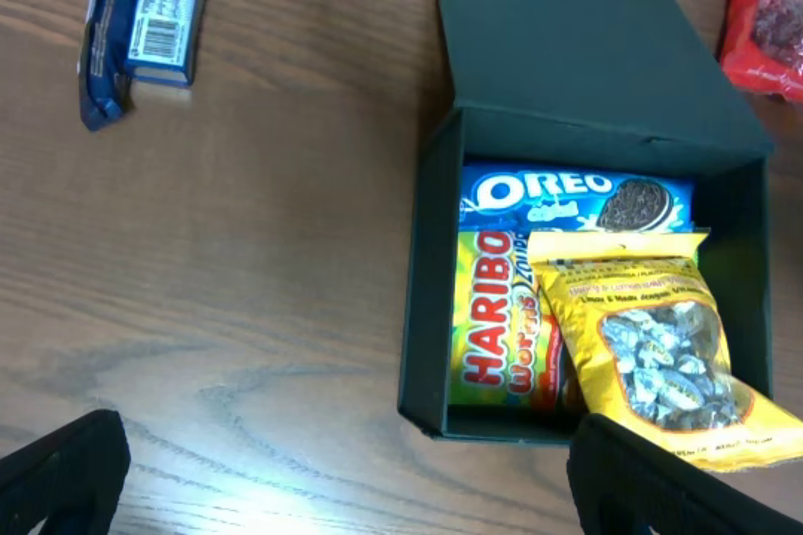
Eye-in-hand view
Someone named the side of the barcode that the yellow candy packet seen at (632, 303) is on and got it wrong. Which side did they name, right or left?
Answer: left
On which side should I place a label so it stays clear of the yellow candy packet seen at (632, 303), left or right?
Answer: left
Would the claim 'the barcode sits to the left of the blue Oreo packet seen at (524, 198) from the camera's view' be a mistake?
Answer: no
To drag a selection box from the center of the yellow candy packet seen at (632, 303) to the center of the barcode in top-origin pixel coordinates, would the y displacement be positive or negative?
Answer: negative
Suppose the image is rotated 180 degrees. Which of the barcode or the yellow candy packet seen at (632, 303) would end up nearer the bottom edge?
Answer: the barcode
